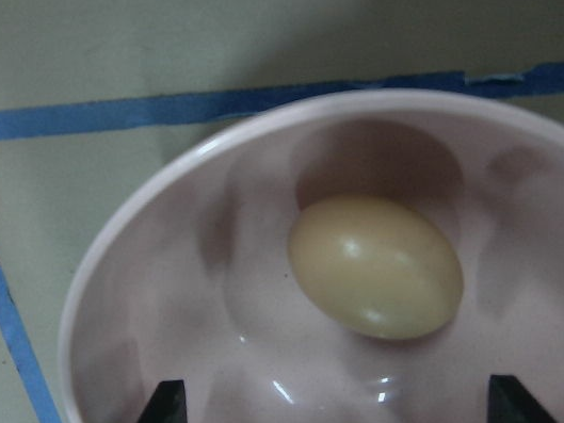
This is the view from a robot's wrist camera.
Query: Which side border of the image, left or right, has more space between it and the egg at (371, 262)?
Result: left
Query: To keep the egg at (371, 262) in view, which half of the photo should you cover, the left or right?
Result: left
